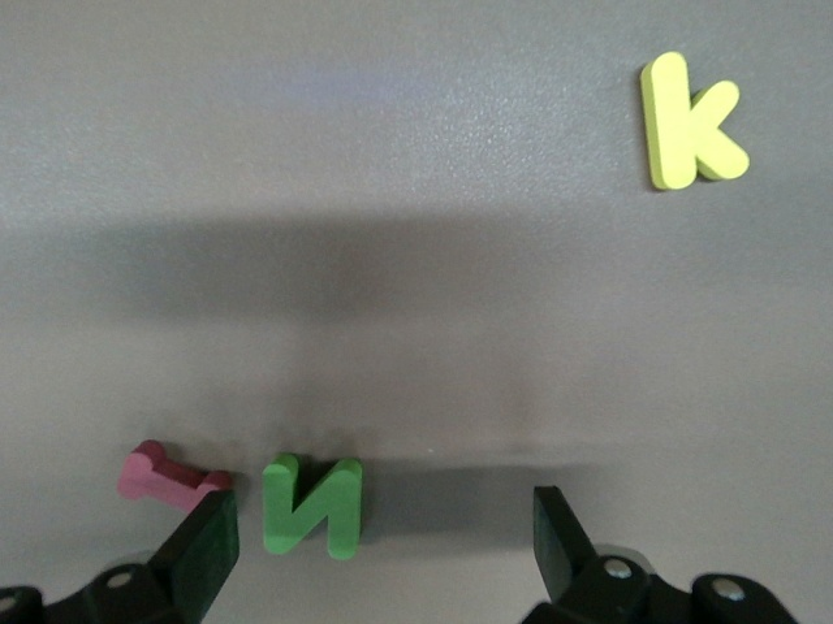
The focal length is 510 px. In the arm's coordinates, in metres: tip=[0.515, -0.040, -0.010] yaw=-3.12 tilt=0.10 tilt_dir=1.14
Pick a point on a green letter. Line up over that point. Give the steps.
Green letter: at (313, 506)
Where the gripper would land: (385, 497)
Error right in the image: about -0.021 m
Error up in the image: about 0.003 m
Image right, in the arm's axes = (cos(yaw), sin(yaw)) = (cos(-3.12), sin(-3.12)) = (-1.000, -0.022)
Image up, in the arm's axes = (-sin(yaw), cos(yaw)) = (0.022, -1.000)
Move = error right * image right + error up * image up = -0.021 * (-1.000, -0.022) + 0.003 * (0.022, -1.000) = (0.021, -0.003) m
Goal = tip + move = (0.515, -0.040) + (0.021, -0.003) = (0.536, -0.043) m
Length of the move = sqrt(0.021^2 + (-0.003)^2) = 0.021 m
Lined up already (within 0.02 m)? 0.021 >= 0.02, so no
